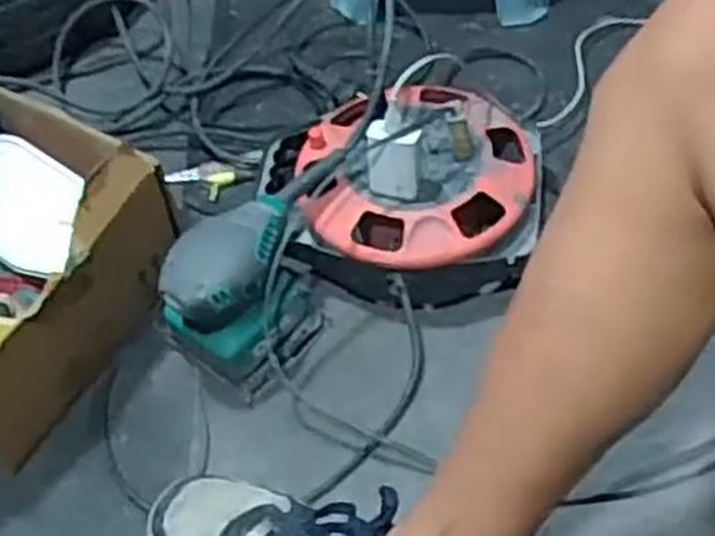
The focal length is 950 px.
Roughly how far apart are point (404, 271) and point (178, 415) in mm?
223

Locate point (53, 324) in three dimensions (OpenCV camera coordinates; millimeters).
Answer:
(-224, 42, 698)

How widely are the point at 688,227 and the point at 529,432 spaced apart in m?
0.138

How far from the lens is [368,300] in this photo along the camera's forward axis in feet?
2.765

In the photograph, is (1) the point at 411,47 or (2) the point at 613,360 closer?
(2) the point at 613,360

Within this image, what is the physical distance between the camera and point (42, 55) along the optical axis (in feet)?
3.369

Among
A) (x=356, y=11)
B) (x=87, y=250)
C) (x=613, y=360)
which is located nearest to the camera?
(x=613, y=360)

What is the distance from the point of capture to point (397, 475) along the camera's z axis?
29.65 inches

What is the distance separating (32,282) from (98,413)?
0.121 metres

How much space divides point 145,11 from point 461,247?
0.490 metres

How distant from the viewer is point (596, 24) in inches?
40.68

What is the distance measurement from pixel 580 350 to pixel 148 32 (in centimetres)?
72.3

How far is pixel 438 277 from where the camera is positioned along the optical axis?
79.8 cm

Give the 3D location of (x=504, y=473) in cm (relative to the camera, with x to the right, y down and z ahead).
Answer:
(8.2, 11.5, 53.5)

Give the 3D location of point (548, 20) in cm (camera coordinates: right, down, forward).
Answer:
(20.8, -27.1, 105.2)

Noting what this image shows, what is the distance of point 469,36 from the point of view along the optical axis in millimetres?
1038

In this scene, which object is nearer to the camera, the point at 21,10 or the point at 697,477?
the point at 697,477

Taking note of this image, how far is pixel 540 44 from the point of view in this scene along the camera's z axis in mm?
1028

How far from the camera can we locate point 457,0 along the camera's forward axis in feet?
3.825

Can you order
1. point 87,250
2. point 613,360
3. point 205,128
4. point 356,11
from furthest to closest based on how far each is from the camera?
point 356,11 → point 205,128 → point 87,250 → point 613,360

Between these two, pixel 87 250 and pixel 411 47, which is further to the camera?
pixel 411 47

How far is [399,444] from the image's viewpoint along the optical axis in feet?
2.466

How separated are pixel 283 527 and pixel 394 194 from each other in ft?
0.951
